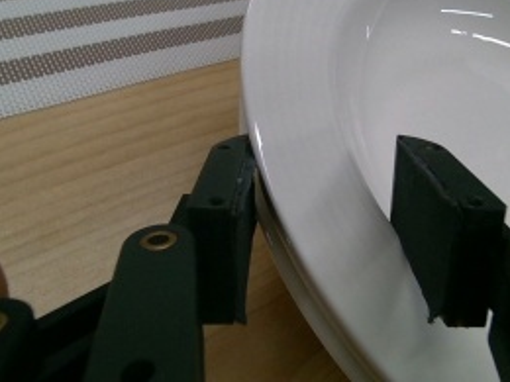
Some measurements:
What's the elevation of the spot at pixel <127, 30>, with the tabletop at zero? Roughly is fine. It's 0 cm up.
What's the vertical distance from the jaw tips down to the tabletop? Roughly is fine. The drop is 4 cm.
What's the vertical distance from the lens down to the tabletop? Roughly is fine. It's 13 cm up.
